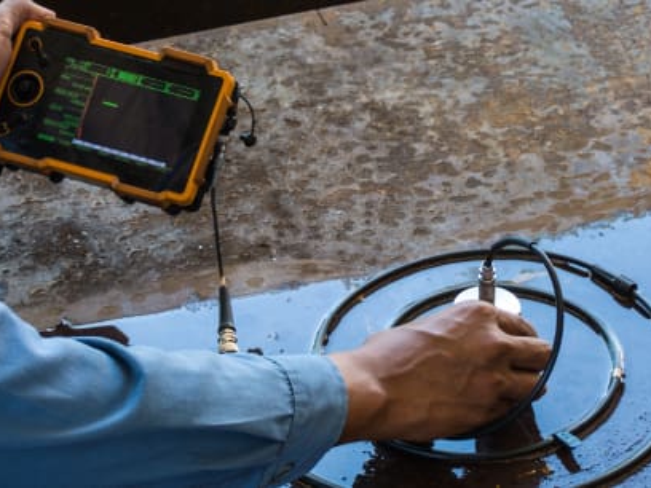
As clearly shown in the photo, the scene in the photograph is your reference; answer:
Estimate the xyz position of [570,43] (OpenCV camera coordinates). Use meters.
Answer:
(0.43, -0.35, 3.06)

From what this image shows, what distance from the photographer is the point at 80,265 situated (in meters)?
2.57

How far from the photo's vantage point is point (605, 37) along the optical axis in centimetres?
306

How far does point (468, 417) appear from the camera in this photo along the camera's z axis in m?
2.03

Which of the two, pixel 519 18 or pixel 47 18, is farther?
pixel 519 18

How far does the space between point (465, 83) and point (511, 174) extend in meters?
0.33

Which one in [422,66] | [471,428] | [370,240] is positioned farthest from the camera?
[422,66]

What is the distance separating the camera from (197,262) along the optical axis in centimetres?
256

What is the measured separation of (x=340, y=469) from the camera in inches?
82.1

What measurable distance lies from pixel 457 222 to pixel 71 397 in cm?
103

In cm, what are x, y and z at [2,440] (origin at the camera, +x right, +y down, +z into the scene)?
(-30, 18, 162)

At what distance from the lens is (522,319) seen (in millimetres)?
2129

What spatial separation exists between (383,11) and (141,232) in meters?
0.81

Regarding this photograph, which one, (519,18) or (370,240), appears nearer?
(370,240)

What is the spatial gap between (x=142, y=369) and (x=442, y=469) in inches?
19.5

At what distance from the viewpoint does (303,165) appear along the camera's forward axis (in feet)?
9.11

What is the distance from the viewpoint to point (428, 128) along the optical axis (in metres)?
2.84

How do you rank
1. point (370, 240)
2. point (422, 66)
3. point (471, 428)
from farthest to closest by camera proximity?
point (422, 66)
point (370, 240)
point (471, 428)

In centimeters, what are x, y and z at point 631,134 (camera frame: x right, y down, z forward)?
(48, -17, 276)

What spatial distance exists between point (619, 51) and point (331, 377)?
1.32 m

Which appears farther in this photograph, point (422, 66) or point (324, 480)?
point (422, 66)

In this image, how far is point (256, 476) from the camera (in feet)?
6.02

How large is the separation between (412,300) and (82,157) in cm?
51
